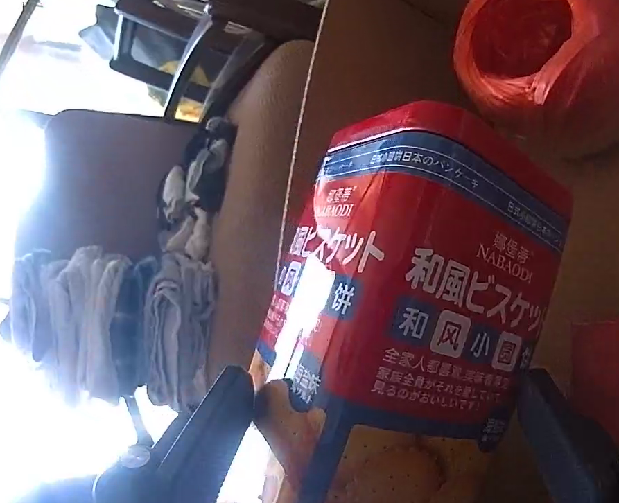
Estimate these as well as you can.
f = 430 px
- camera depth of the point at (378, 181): 4 in
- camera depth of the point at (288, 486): 4 in
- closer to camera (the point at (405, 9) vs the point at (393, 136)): The point at (393, 136)
